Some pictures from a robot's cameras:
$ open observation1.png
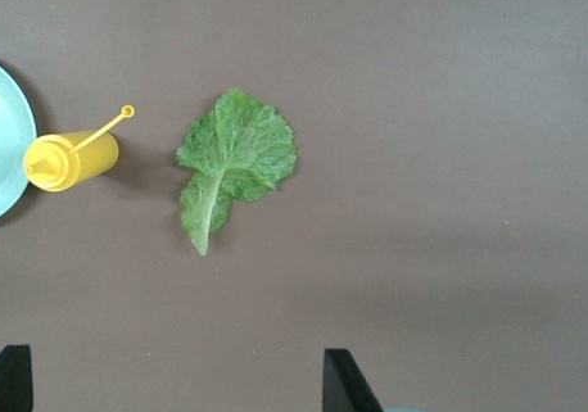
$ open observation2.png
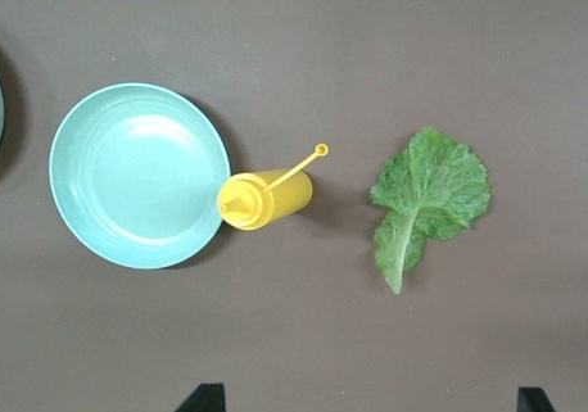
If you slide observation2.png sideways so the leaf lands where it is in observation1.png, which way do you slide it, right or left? Left
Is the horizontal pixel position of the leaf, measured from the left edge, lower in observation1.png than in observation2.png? Yes
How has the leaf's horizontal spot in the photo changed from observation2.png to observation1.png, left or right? Left
